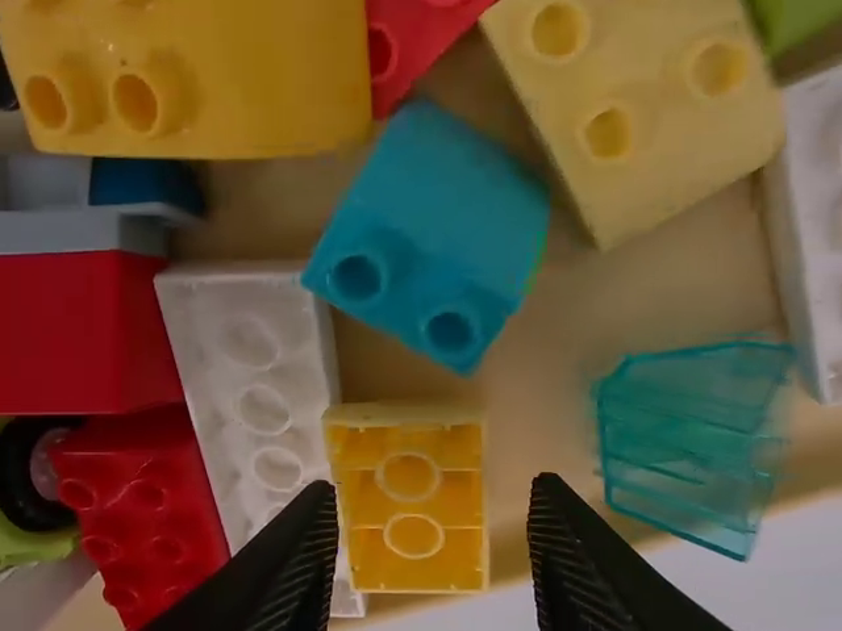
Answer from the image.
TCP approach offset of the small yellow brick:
0.012 metres
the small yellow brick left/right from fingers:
left by 0.005 metres
